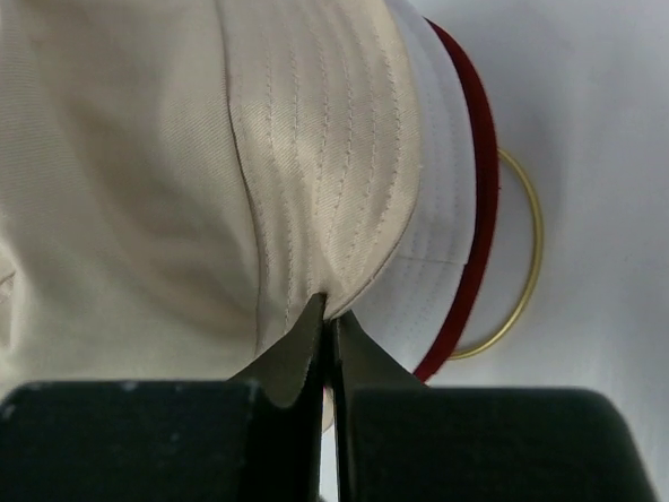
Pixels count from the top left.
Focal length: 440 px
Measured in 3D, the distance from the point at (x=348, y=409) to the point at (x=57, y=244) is 13.2 cm.
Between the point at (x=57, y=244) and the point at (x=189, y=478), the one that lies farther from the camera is the point at (x=57, y=244).
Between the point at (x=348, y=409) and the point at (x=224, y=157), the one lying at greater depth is the point at (x=224, y=157).
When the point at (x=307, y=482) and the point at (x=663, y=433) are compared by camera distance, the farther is the point at (x=663, y=433).
